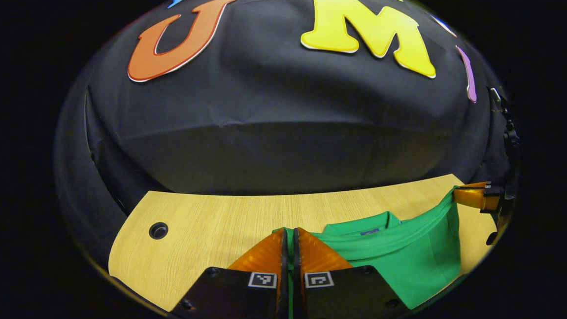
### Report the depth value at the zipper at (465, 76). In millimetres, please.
not visible

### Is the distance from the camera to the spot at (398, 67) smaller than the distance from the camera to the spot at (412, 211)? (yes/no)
yes

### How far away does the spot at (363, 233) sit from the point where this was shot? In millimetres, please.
around 221 millimetres

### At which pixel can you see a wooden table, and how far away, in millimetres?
(215, 215), 281 millimetres

